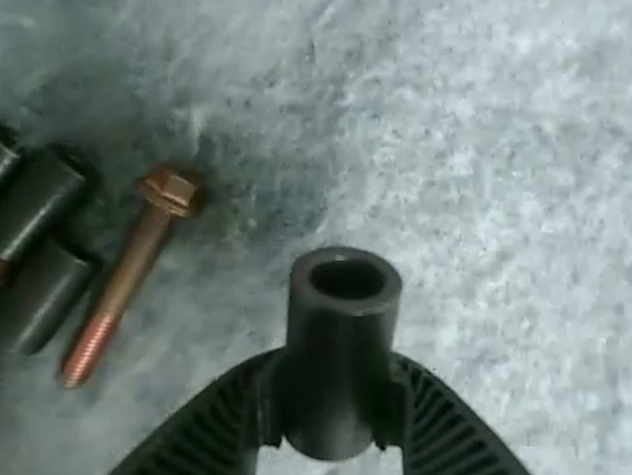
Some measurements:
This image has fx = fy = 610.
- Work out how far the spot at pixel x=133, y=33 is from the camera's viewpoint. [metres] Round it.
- around 0.19 metres
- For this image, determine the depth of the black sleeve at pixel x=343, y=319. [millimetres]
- around 102 millimetres
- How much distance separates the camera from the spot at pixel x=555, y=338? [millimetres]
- around 172 millimetres
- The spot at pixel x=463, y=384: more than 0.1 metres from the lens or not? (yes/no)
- yes
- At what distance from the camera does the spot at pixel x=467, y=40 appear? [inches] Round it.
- around 7 inches
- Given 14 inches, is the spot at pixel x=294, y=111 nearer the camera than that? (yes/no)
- yes
